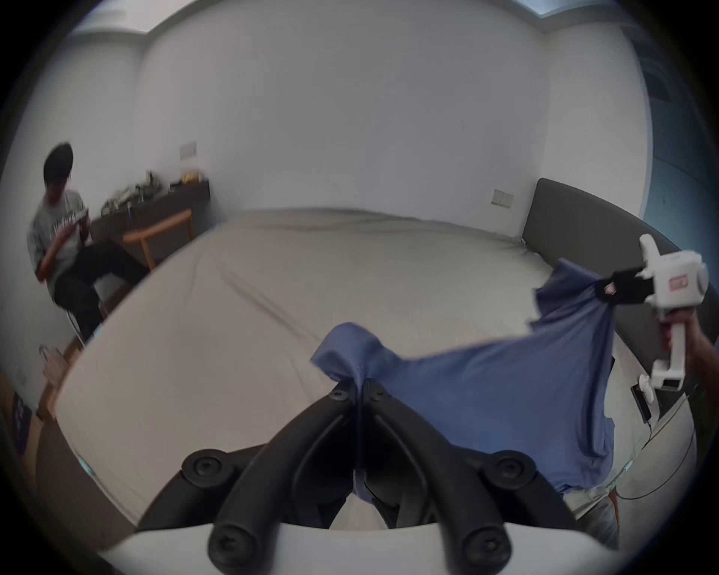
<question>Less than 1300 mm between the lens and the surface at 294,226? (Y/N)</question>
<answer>Y.</answer>
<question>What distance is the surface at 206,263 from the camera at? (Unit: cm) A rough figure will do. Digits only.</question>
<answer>63</answer>
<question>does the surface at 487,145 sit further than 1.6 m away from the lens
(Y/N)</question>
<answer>N.</answer>
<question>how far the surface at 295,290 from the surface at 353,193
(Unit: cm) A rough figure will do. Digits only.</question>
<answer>87</answer>
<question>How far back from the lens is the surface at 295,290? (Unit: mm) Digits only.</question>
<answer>551</answer>
